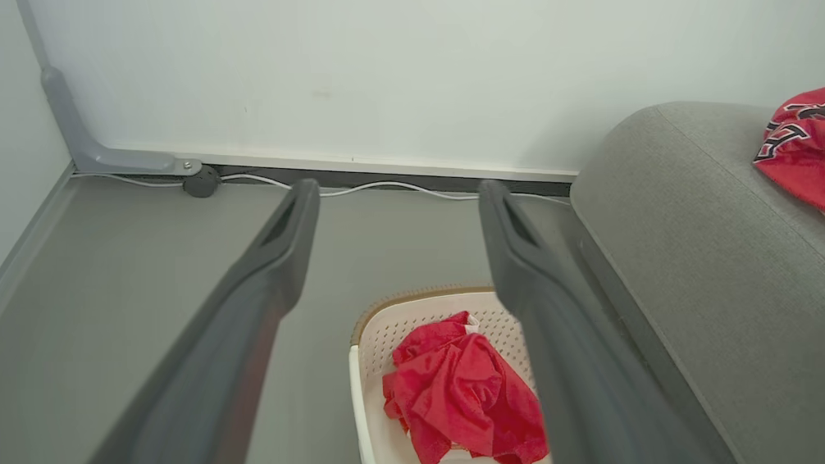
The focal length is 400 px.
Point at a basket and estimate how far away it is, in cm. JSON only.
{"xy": [407, 310], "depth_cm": 45.2}
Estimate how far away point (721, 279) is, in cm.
42.4
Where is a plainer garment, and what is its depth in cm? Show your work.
Pixel: (459, 398)
Edges: (411, 439), (512, 370)
Size in the image = sqrt((512 - 411)^2 + (439 - 370)^2) = 122 px
Real size ≈ 13.1 cm
Distance = focal length * real size / size in the image = 400 * 13.1 / 122 = 43.0 cm
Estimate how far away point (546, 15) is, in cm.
58.2
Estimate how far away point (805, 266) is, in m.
0.364
